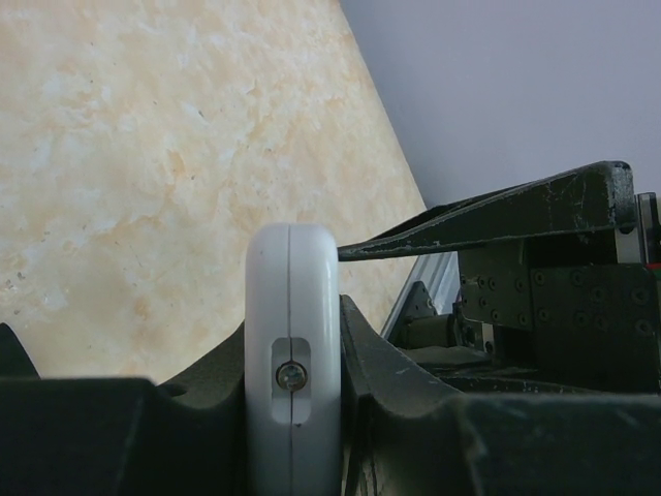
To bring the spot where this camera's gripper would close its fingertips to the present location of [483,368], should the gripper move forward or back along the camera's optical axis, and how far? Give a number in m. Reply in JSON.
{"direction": "forward", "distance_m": 0.043}

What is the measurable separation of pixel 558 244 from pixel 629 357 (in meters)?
0.049

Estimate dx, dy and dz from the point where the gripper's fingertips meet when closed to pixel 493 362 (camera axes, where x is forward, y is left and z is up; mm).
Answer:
(53, -80, -31)

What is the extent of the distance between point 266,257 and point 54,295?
0.218 meters

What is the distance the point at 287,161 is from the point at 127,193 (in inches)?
7.52

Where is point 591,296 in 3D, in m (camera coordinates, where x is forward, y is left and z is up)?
(0.163, -0.093, -0.017)

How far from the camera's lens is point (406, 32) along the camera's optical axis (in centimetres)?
67.8

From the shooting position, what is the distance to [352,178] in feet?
1.824

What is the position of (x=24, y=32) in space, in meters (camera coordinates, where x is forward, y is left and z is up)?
(0.253, 0.183, 0.128)

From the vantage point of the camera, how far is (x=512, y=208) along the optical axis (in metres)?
0.168

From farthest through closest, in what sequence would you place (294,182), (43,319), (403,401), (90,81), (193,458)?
(294,182)
(90,81)
(43,319)
(403,401)
(193,458)

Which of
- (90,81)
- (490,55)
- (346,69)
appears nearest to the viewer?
(90,81)

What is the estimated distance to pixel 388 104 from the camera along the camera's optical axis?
740mm

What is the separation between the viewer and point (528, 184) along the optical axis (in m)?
0.164

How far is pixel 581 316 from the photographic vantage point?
16.7 cm

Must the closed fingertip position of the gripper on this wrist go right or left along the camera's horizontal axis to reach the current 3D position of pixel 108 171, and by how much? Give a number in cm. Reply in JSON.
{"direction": "left", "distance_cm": 13.7}

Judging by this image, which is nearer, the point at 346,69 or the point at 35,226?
the point at 35,226

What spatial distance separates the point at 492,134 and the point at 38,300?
659mm

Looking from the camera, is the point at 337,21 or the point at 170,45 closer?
the point at 170,45

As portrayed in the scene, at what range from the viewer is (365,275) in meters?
0.532

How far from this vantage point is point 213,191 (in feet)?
1.166

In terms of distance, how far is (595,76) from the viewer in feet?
2.028

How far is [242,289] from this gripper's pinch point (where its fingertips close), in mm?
221

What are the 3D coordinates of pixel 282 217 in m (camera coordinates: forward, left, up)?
(0.423, 0.046, 0.029)

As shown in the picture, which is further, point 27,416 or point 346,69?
point 346,69

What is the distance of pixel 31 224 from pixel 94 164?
5.8 cm

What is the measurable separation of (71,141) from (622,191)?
0.283 m
